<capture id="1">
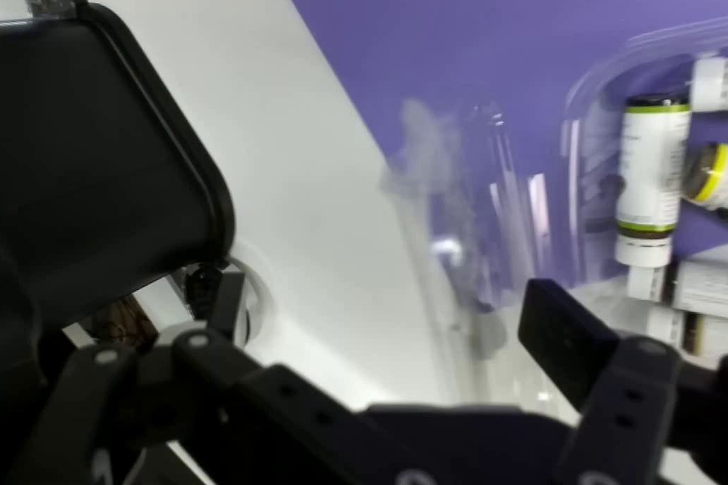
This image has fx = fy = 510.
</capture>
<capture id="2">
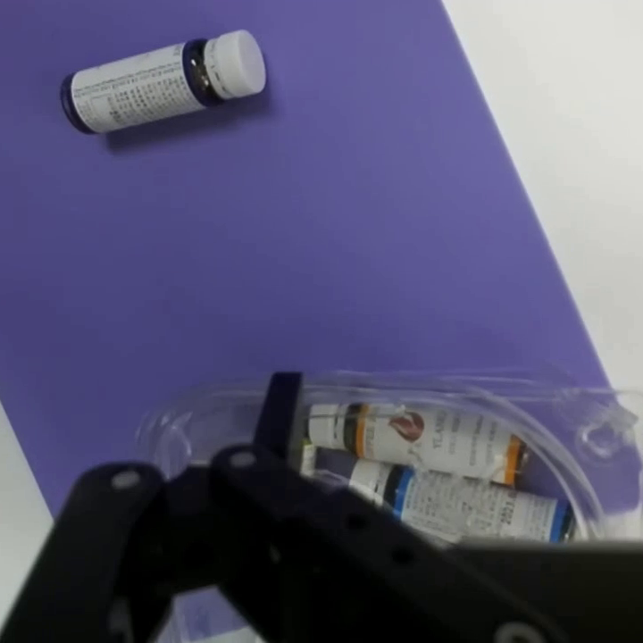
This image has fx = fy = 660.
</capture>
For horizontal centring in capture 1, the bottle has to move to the left.
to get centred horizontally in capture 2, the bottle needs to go right.
